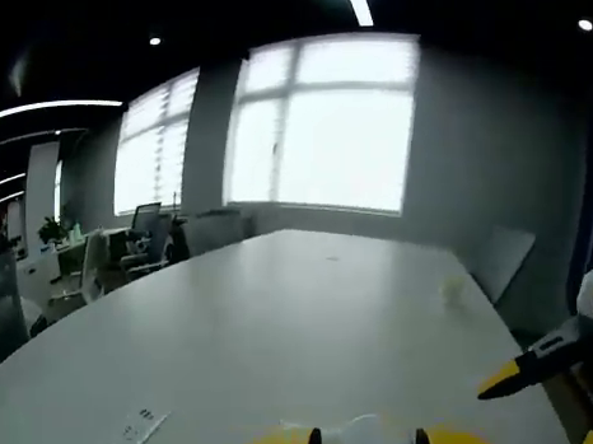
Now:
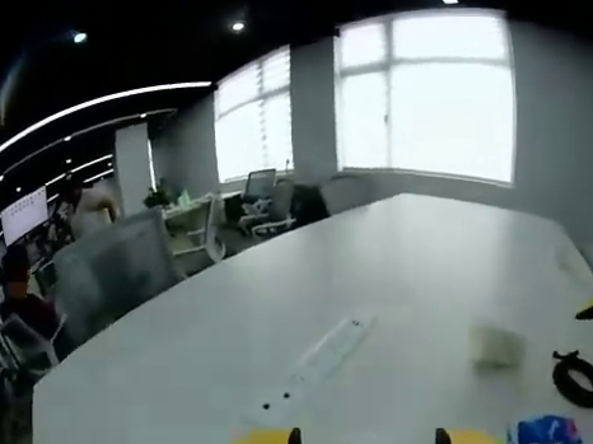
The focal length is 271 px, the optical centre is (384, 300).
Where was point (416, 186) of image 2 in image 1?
[299, 221]
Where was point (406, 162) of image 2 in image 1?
[291, 195]
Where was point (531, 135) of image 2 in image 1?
[424, 160]
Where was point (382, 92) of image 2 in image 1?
[277, 120]
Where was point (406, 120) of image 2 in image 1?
[294, 149]
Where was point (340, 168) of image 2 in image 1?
[224, 202]
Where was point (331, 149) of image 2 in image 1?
[218, 181]
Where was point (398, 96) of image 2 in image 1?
[293, 124]
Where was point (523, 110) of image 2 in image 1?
[418, 134]
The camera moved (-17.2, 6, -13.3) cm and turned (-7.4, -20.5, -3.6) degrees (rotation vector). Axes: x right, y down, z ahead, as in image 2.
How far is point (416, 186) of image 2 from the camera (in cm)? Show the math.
Match in image 1: (299, 221)
Lens distortion: too large to triangulate
Depth by eye ≈ 221.1 cm
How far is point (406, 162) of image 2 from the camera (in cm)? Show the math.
Match in image 1: (291, 195)
Lens distortion: too large to triangulate
Depth by eye ≈ 221.6 cm
